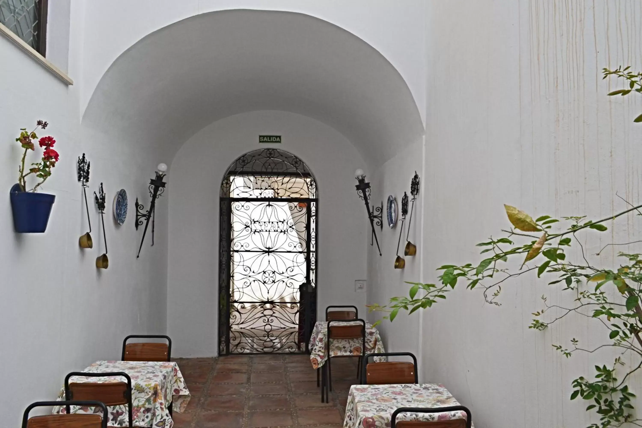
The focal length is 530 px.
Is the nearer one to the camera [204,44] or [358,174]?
[204,44]

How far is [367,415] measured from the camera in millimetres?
2838

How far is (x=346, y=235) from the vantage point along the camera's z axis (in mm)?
7293

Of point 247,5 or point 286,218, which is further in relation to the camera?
point 286,218

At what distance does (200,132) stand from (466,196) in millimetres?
4805

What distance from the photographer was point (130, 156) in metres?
5.16

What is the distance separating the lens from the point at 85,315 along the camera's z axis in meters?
3.89

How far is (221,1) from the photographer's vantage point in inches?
155

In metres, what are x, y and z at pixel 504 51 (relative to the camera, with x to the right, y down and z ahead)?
(0.90, -0.80, 2.62)

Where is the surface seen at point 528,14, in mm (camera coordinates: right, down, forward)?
(923, -886, 2373)

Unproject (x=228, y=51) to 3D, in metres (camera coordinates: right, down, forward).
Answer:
(-0.81, -1.44, 4.71)

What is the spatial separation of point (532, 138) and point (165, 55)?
3.12m

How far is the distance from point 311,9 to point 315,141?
132 inches

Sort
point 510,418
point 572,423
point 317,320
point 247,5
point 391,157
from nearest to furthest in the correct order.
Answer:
point 572,423, point 510,418, point 247,5, point 391,157, point 317,320

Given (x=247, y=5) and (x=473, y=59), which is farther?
(x=247, y=5)

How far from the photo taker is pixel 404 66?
4.11 meters

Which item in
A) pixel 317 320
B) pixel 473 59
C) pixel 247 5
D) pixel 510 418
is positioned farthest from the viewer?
pixel 317 320

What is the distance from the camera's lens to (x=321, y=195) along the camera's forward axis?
23.8 ft

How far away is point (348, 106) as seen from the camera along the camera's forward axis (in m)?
5.76

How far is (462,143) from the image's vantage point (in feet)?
10.6

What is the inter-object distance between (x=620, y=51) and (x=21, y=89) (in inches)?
111

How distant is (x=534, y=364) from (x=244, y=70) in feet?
13.3

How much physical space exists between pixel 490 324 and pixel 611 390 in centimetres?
116
